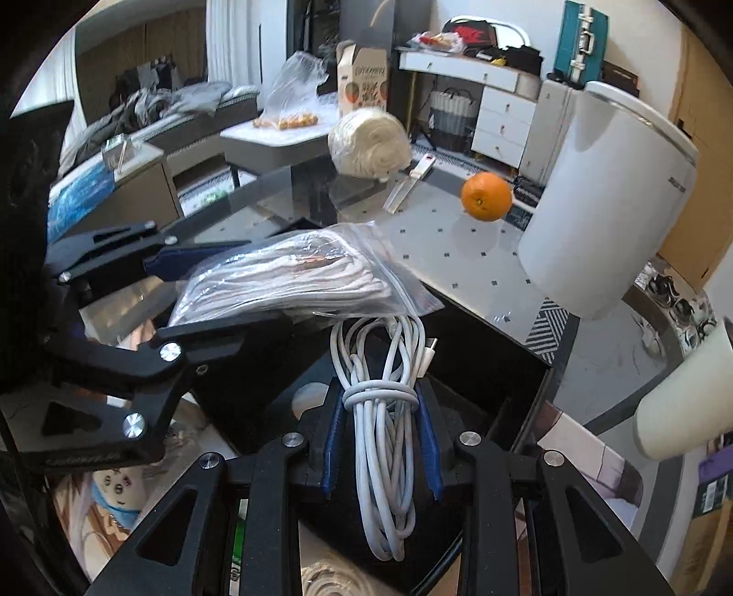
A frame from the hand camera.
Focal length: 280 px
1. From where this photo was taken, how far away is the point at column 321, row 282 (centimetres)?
10.6 cm.
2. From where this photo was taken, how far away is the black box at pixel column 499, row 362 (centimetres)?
13.1 cm.
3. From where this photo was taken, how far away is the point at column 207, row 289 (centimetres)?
10.3 cm.
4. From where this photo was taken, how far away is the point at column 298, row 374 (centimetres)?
18.2 cm.
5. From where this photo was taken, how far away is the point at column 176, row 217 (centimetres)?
54.4 cm.
